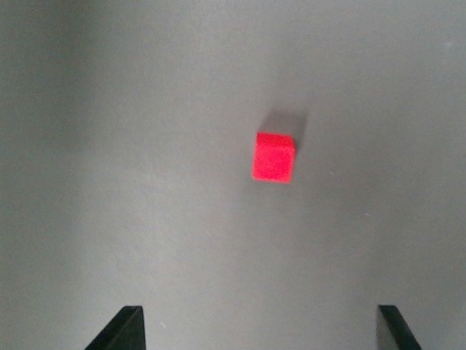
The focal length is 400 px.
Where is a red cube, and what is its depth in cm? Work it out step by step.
Position in the image: (274, 154)
Edge pixels: (271, 181), (277, 134)
Size in the image = sqrt((277 - 271)^2 + (181 - 134)^2) = 47 px
Actual size ≈ 4.6 cm
Distance = focal length * actual size / size in the image = 400 * 4.6 / 47 = 39.1 cm
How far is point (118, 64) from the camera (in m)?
0.35
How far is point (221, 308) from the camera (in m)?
0.48
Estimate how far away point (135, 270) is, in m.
0.45
